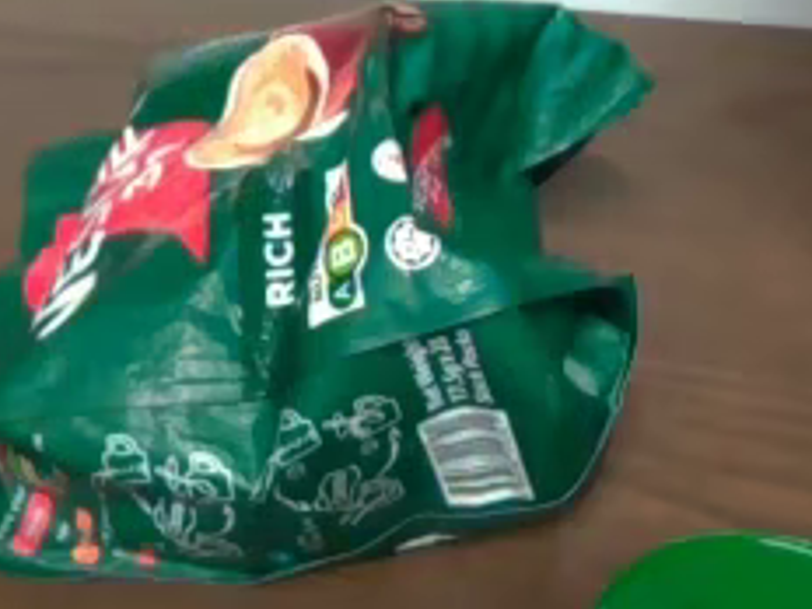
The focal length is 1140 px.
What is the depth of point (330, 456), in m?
0.272
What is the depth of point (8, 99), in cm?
53.3
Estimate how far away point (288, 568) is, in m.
0.297
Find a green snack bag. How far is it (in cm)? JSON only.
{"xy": [285, 379], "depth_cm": 27.2}
